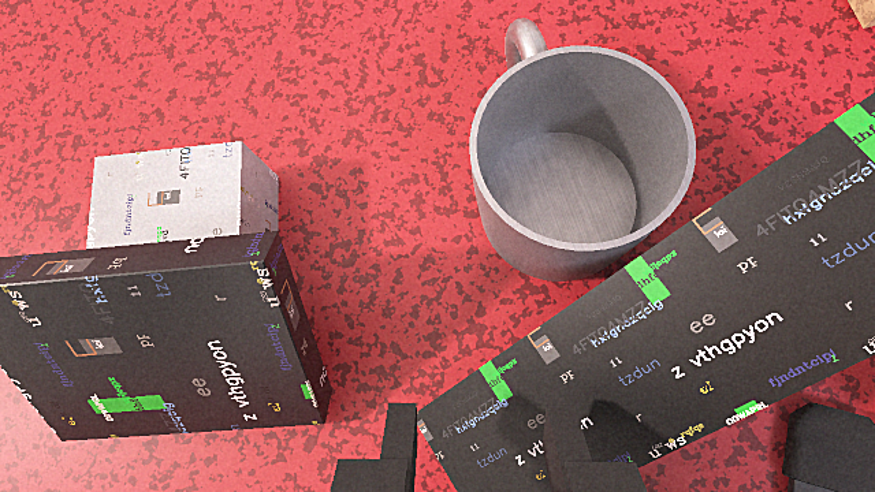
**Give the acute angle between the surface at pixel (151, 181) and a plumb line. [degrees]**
90

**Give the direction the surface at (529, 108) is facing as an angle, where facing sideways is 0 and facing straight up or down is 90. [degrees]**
2

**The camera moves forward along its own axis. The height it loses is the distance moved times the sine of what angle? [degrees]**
75

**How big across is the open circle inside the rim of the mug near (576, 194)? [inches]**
2.6

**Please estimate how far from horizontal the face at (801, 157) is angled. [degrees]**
32

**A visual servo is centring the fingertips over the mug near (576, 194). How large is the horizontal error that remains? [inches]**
3.7

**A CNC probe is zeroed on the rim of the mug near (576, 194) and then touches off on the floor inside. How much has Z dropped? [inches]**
2.3

